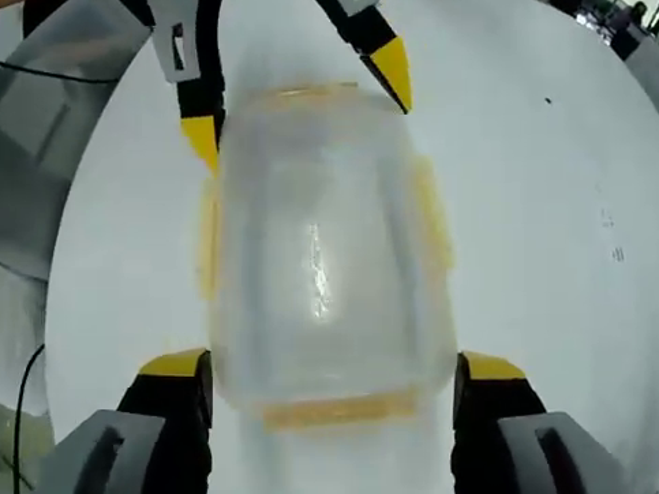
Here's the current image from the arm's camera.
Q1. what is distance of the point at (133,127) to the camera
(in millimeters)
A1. It's roughly 251 mm from the lens.

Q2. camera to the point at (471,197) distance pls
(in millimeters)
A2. It's about 215 mm away.

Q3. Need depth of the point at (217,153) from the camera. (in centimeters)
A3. Estimated at 15.7 cm.

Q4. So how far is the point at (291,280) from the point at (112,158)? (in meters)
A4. Around 0.249 m.

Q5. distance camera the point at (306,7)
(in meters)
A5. About 0.321 m from the camera.

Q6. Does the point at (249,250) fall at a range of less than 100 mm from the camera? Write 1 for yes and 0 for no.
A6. 0

